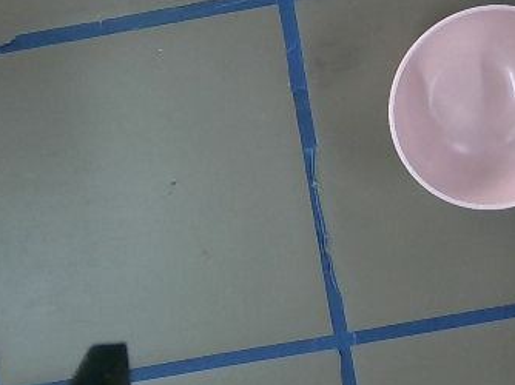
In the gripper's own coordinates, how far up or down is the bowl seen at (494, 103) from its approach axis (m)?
up by 0.023
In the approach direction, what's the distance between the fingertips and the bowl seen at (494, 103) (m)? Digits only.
0.306
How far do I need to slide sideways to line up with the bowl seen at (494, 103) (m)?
right by 0.117
